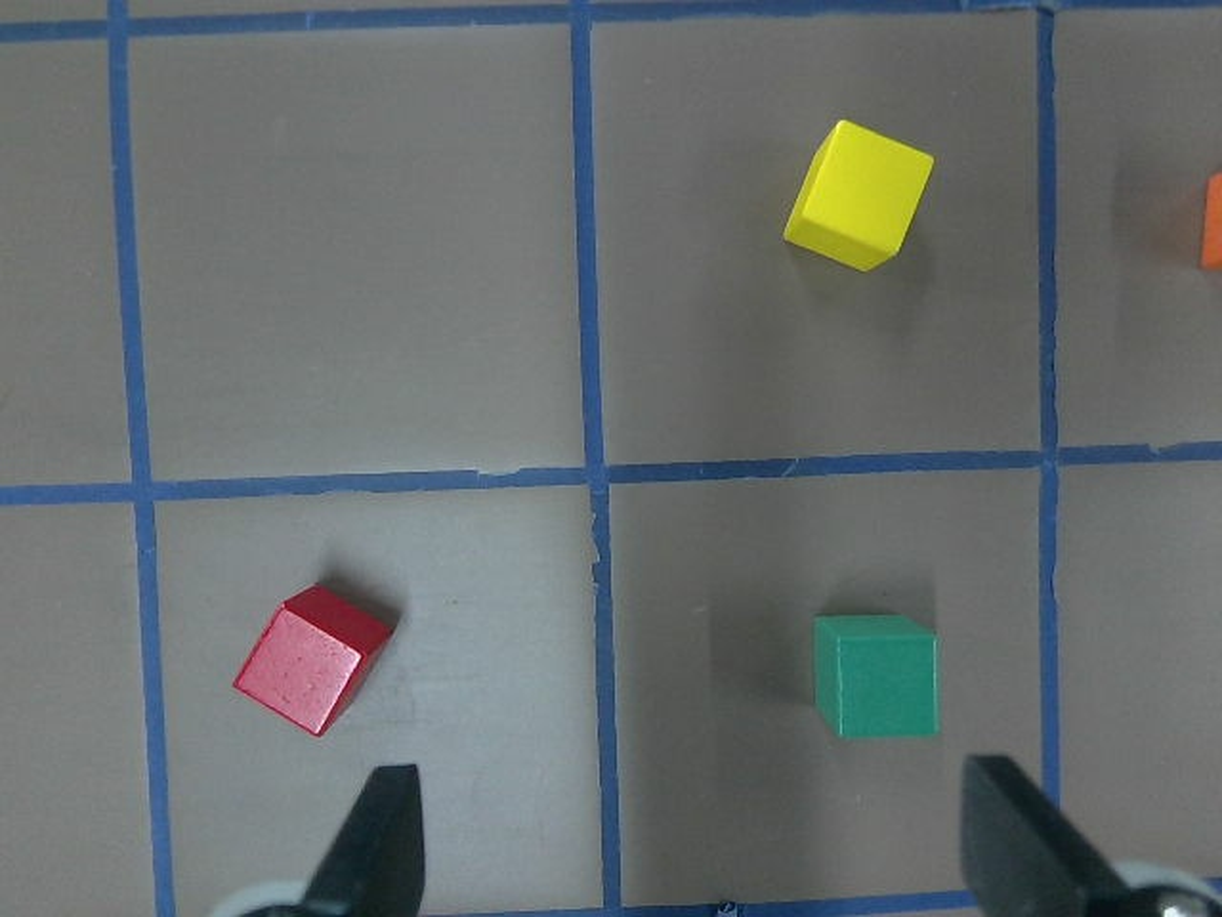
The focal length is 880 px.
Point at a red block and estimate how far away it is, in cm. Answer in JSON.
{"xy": [319, 644], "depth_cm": 42.5}
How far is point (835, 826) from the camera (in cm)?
47.7
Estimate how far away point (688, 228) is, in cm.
46.3
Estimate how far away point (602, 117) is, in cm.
46.0
